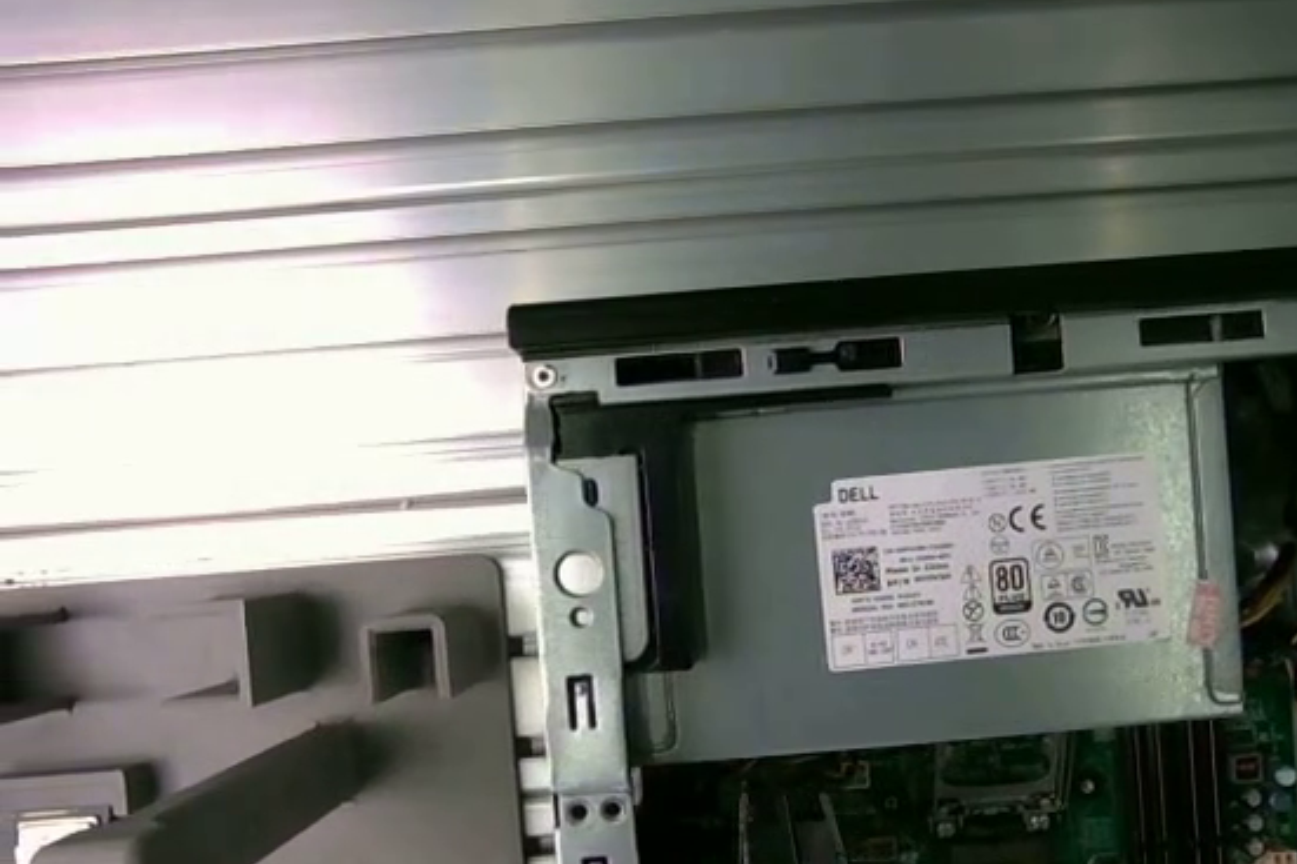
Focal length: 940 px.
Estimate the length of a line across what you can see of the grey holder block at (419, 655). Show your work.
Actual size ≈ 4.8 cm
Edge pixels: (363, 659), (489, 651)
Size in pixels = √((489 - 363)² + (659 - 651)²) = 126 px
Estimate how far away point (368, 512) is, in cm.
36.5
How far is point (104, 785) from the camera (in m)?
0.349
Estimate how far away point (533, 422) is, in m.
0.196
